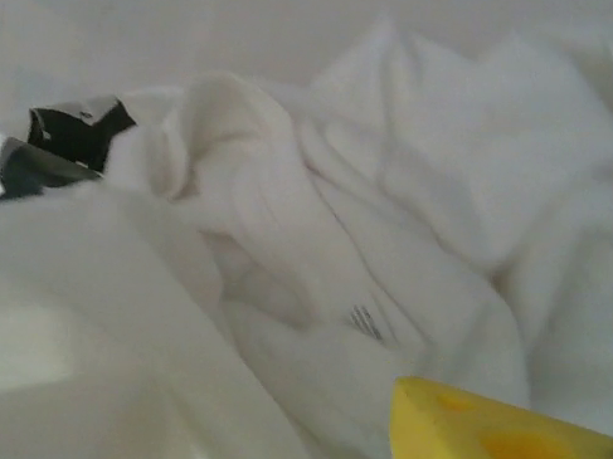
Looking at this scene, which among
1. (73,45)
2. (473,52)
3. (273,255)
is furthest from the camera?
(73,45)

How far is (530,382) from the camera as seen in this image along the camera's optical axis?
0.597ft

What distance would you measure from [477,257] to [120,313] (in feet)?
0.353

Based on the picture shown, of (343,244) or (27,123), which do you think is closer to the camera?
(343,244)

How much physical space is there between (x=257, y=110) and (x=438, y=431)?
6.35 inches

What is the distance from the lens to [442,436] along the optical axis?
71 mm

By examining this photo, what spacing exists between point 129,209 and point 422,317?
0.298 ft

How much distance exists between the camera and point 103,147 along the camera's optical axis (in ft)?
0.813

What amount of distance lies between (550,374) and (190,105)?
17.3 cm

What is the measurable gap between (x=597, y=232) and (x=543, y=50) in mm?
61

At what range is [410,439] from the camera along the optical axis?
85mm

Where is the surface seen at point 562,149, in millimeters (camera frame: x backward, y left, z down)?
(-153, -76, -24)

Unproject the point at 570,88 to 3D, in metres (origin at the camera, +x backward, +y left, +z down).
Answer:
(-0.155, -0.080, -0.043)

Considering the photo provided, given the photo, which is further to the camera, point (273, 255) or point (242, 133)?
point (242, 133)

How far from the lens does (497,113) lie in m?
0.166

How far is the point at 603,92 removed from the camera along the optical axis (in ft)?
0.504

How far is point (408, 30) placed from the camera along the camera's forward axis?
0.219m

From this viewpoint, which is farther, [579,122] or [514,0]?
[514,0]

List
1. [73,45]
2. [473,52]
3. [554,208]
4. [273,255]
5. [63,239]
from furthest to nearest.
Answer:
1. [73,45]
2. [473,52]
3. [273,255]
4. [554,208]
5. [63,239]

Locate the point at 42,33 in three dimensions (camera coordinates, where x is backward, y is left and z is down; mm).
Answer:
(-409, 230, -171)

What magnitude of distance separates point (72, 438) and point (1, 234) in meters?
0.068

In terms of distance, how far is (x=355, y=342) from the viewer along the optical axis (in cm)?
15.0

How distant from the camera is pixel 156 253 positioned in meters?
0.130
